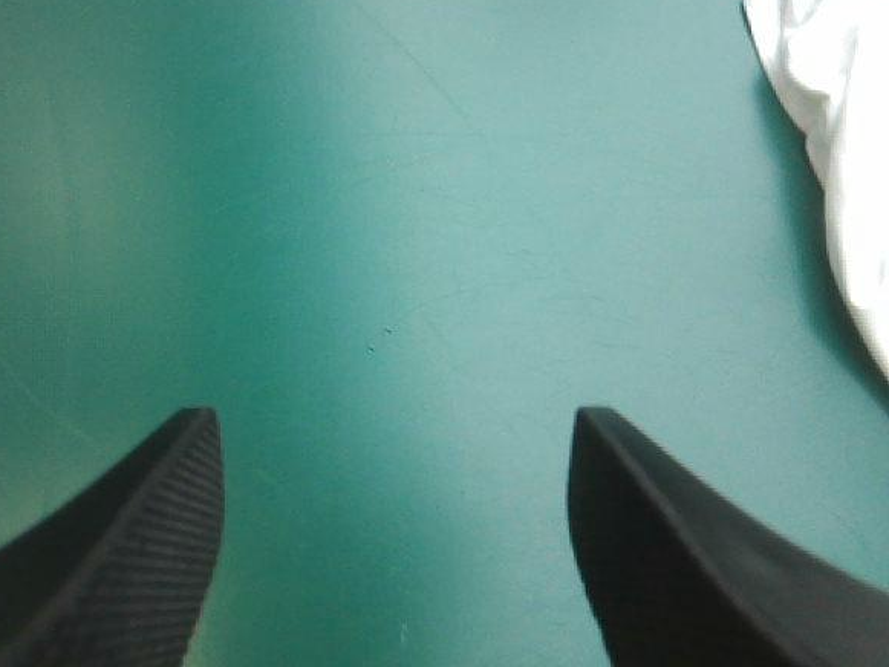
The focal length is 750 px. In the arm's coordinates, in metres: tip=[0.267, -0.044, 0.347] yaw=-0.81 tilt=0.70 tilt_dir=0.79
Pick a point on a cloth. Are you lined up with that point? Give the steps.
Cloth: pixel (816, 8)
Going straight down, the gripper lands at: (412, 506)
Error right in the image ≈ 0.241 m
Error up in the image ≈ 0.269 m
Image right, in the arm's axes = (cos(yaw), sin(yaw)) = (cos(-0.81), sin(-0.81)) = (0.689, -0.724)
Image up, in the arm's axes = (-sin(yaw), cos(yaw)) = (0.724, 0.689)
Move = error right × image right + error up × image up = 0.241 × (0.689, -0.724) + 0.269 × (0.724, 0.689) = (0.361, 0.011) m
New position = tip + move = (0.267, -0.044) + (0.361, 0.011) = (0.628, -0.033) m
Length of the move = √(0.361² + 0.011²) = 0.361 m
Lined up (within 0.02 m)? 0.361 ≥ 0.02, so no
